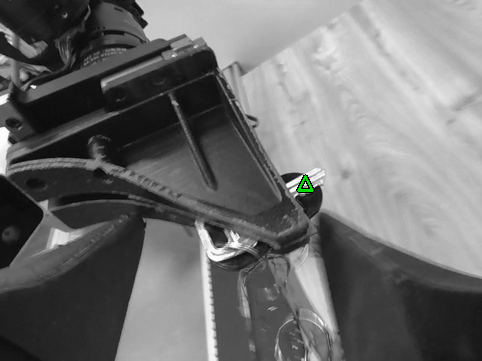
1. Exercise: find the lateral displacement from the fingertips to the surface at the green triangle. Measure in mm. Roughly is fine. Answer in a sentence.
The lateral shift required before the jaws line up with the surface at the green triangle is 34 millimeters right.
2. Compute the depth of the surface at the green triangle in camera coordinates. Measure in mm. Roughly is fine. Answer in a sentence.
Looking through the camera, the surface at the green triangle is about 123 millimeters away.
